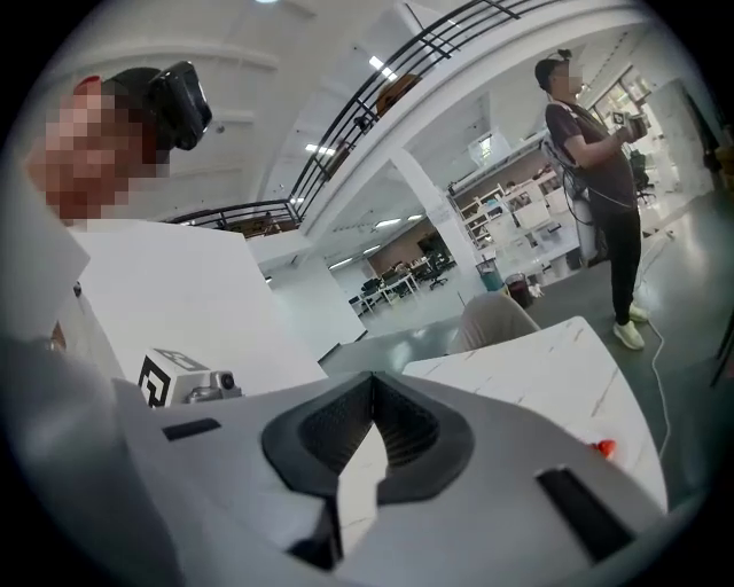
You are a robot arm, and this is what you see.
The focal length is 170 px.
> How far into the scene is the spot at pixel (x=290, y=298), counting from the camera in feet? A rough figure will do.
13 feet
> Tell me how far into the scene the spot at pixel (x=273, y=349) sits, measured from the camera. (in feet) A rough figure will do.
3 feet
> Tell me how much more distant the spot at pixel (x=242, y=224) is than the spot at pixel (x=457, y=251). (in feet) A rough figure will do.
3 feet
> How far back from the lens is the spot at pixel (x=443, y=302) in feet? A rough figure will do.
12 feet
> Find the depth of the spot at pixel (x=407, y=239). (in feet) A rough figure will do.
18 feet
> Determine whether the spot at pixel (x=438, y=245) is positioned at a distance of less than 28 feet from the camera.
yes
